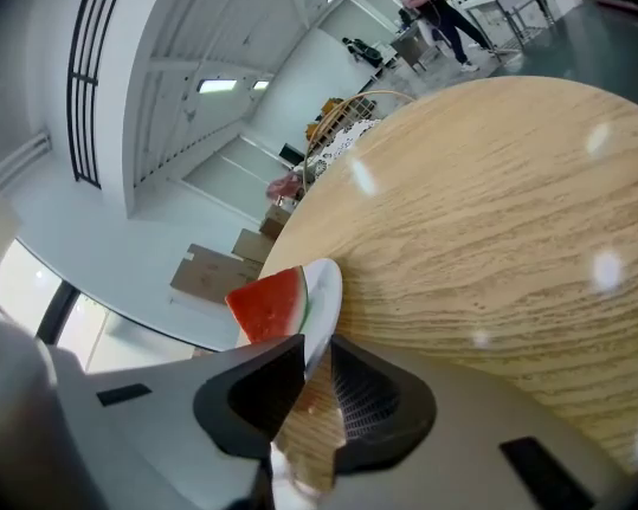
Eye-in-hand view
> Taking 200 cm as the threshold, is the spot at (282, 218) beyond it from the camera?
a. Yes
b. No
a. Yes
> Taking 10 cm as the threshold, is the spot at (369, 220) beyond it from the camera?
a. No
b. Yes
b. Yes
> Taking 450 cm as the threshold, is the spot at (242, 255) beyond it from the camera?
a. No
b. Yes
a. No
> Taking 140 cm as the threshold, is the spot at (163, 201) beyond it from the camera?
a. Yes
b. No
a. Yes
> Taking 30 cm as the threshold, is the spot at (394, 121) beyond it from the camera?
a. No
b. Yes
a. No
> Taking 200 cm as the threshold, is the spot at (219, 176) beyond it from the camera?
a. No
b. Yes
b. Yes
